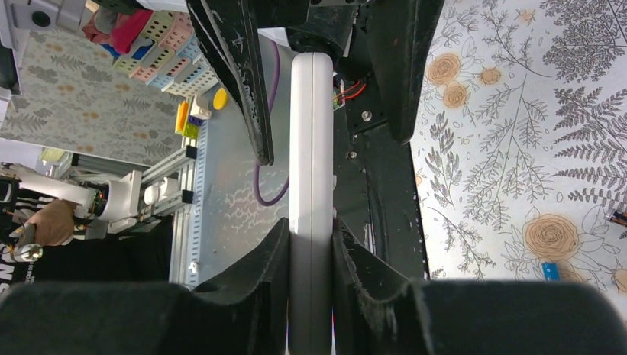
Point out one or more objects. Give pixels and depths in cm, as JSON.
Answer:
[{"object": "blue battery", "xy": [550, 270], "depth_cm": 27.3}, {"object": "remote", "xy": [311, 148], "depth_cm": 12.4}]

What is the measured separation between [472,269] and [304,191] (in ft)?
0.882

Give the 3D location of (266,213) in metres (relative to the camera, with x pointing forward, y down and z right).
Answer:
(0.548, 0.060, -0.077)

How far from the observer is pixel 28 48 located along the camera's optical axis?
5.861 ft

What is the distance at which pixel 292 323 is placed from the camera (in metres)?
0.115

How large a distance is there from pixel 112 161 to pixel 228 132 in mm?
1661

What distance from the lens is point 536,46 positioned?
1.076ft

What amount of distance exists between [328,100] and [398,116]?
0.143ft

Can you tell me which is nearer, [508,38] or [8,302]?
[8,302]

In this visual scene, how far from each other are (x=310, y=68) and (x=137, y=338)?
114 millimetres

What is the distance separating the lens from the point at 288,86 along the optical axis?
588mm

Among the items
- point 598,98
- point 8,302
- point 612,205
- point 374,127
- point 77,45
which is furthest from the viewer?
point 77,45

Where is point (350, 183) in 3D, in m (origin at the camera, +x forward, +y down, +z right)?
(0.441, 0.008, 0.050)

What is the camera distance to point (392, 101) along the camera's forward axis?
15.8cm

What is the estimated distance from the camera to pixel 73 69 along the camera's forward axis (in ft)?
6.222

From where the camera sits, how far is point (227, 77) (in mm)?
162

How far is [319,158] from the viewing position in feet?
0.407

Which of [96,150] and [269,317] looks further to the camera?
[96,150]
